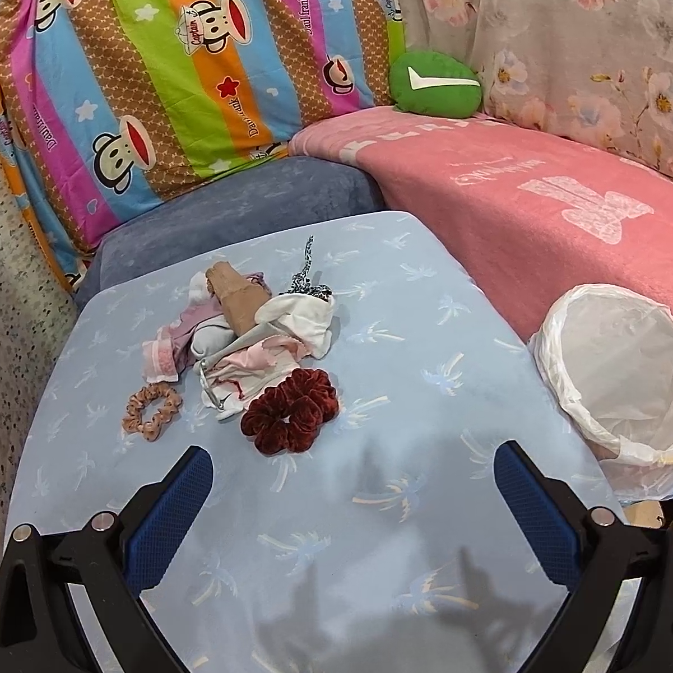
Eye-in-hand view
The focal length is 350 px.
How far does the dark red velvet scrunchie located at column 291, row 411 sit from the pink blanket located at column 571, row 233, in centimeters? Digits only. 44.2
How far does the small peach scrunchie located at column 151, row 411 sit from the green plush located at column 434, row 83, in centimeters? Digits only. 129.8
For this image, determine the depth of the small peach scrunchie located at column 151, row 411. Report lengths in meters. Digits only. 0.330
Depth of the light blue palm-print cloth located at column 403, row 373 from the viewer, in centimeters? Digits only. 32.5
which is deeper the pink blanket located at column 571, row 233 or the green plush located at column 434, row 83 green plush
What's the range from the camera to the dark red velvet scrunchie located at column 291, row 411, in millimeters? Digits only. 288
